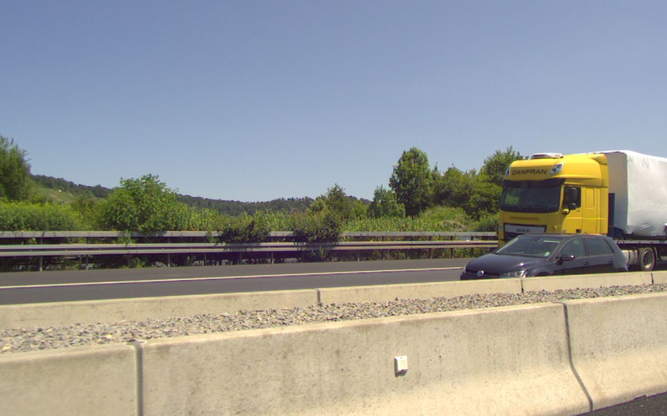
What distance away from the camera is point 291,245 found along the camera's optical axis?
815 inches

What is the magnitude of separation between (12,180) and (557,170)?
3744 cm

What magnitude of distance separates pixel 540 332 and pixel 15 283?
11.3 m

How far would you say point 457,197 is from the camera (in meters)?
64.7

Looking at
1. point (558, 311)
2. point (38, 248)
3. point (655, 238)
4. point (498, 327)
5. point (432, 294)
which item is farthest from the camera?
point (655, 238)

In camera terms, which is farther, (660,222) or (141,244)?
(660,222)

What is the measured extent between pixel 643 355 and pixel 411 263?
44.6 ft

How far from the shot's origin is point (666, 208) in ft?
67.7

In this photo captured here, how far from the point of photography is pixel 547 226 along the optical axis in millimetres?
19109

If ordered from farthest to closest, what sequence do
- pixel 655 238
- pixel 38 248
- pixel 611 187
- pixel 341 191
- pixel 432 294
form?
pixel 341 191, pixel 655 238, pixel 611 187, pixel 38 248, pixel 432 294

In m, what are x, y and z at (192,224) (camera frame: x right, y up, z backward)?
(-4.99, -0.56, -18.96)

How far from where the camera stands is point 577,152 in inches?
756

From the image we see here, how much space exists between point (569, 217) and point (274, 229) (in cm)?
1036

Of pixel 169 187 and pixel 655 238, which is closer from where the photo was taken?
pixel 169 187

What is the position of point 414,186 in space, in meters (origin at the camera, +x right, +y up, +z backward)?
(9.65, 2.43, -65.72)

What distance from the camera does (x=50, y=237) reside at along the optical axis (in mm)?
16968

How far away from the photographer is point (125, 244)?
685 inches

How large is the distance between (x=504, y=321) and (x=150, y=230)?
15697 mm

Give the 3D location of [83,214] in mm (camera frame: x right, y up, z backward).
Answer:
(-8762, -203, -18557)

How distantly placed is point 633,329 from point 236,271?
1144 centimetres

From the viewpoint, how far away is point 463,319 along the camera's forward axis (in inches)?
158

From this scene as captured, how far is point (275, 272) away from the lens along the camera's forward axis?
49.4ft

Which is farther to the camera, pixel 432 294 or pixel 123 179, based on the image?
pixel 123 179
